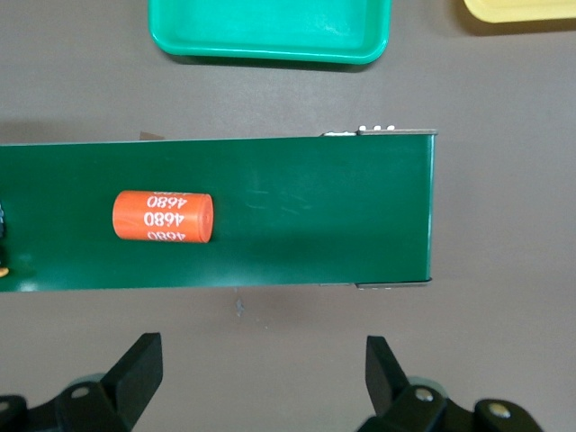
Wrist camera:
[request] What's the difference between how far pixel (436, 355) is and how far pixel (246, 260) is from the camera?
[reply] by 3.7in
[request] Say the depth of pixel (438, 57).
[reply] 15.4in or so.
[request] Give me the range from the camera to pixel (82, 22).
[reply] That's 15.1in.
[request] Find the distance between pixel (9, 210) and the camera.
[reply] I'd say 13.5in.
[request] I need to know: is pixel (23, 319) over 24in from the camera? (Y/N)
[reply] N
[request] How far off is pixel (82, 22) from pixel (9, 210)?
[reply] 8.6in
